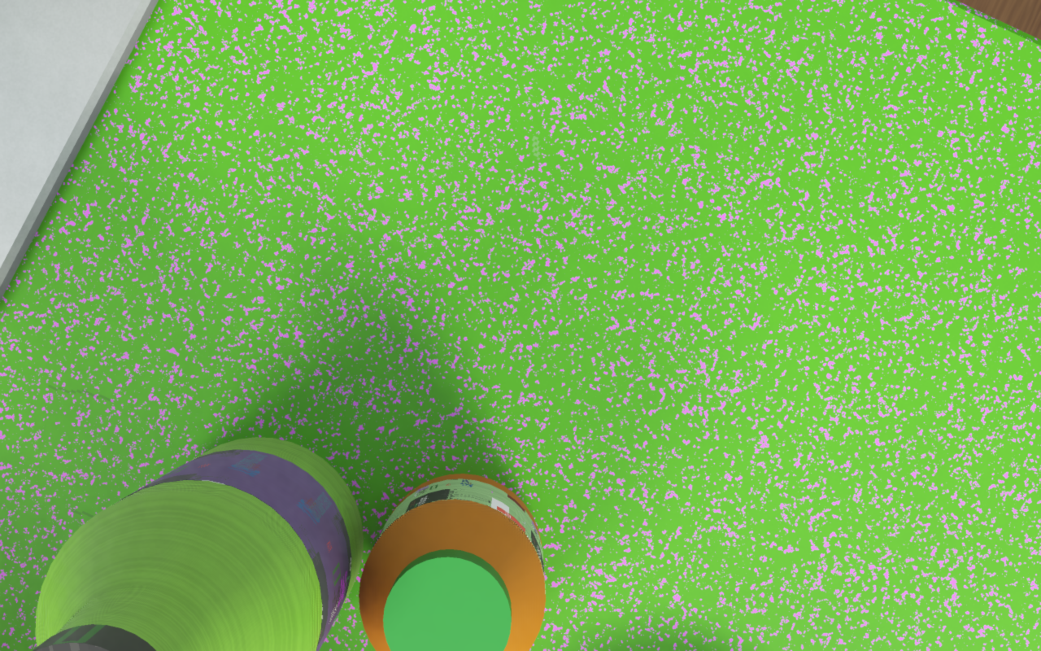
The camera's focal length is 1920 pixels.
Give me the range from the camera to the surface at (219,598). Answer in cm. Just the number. 38.6
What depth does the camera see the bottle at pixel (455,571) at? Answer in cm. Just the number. 44.8
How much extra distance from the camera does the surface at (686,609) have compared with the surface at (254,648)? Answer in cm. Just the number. 16.3
